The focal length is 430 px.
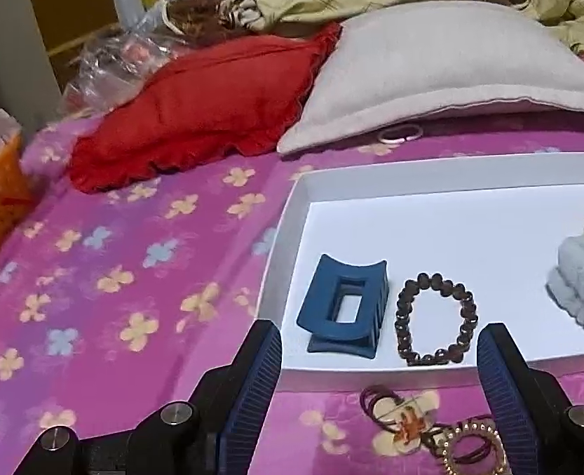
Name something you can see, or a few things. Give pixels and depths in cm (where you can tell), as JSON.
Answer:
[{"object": "white tray", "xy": [452, 174], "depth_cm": 36.4}, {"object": "small charm", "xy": [404, 405], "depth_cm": 22.4}, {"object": "grey pillow", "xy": [452, 72], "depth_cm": 41.8}, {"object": "brown bead bracelet", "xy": [435, 309]}, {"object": "gold ring hair tie", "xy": [474, 452]}]

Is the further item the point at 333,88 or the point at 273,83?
the point at 273,83

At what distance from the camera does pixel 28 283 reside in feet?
1.403

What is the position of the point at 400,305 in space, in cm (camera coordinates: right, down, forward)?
(7.2, 4.6, 28.0)

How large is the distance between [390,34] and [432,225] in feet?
0.899

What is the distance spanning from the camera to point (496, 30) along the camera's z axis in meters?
0.427

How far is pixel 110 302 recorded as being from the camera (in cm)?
37.0

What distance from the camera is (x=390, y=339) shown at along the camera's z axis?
270mm

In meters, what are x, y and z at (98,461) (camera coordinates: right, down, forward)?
(-0.041, 0.044, 0.073)

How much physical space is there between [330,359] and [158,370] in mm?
129

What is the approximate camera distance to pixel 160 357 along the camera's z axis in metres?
0.308

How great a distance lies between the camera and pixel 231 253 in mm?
371

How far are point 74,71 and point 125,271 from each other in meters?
1.173

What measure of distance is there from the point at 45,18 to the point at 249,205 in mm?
1262

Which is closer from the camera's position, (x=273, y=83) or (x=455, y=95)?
(x=455, y=95)

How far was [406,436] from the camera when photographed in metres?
0.212

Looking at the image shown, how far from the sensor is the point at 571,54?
39.8 centimetres

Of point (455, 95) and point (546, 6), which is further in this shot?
point (546, 6)
